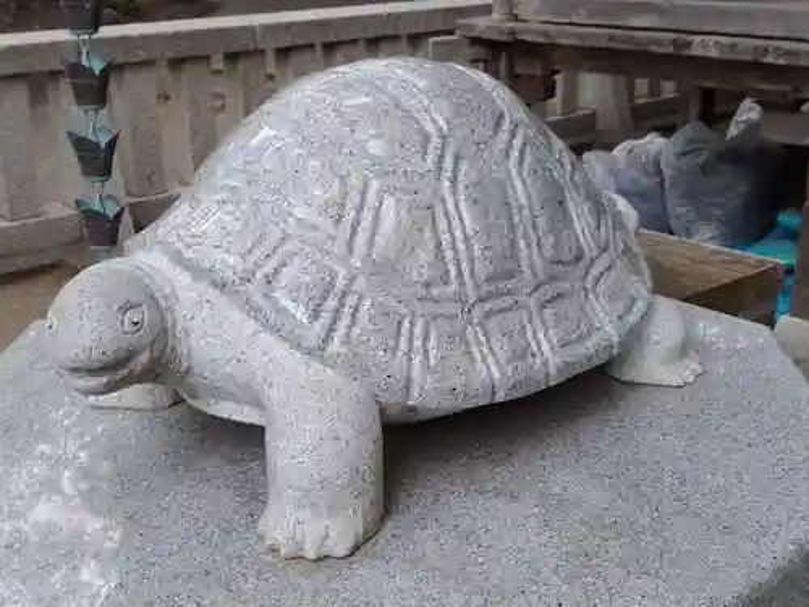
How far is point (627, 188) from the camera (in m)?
2.869
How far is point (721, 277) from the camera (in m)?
2.146
